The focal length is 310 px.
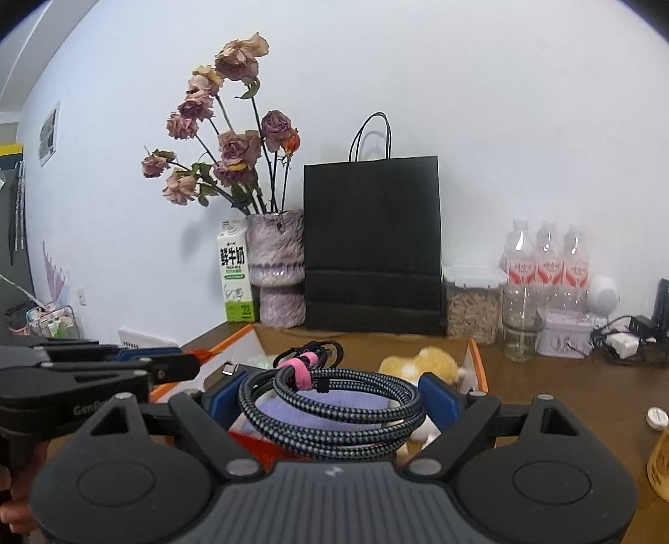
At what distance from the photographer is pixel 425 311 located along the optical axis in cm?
53.0

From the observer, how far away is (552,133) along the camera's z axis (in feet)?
1.449

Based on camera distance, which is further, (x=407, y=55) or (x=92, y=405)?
(x=407, y=55)

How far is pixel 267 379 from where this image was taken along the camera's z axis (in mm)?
129

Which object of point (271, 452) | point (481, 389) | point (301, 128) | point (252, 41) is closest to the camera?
point (271, 452)

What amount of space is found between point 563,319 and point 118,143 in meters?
1.439

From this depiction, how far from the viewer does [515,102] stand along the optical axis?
0.451 metres

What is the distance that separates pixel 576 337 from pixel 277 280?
1.894ft

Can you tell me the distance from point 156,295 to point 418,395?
1.068 m

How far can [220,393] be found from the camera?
10.7cm

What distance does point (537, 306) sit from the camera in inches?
18.42

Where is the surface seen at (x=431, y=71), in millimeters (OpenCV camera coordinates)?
(198, -477, 491)

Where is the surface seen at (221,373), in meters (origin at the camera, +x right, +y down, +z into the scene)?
(-0.152, 0.096, 0.391)

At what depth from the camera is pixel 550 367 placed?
0.413 metres

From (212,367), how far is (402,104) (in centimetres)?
59.6

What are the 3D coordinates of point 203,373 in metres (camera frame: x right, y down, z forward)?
(-0.166, 0.089, 0.361)

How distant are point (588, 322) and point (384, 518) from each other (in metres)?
0.578

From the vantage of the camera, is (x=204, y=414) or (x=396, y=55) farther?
(x=396, y=55)

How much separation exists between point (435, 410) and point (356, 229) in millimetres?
463

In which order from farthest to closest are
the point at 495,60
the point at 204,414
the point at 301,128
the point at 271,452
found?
the point at 301,128 > the point at 495,60 > the point at 271,452 > the point at 204,414

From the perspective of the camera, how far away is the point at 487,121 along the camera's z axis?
48.8 cm

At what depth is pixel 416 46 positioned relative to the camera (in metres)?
0.479

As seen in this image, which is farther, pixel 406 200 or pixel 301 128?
pixel 301 128
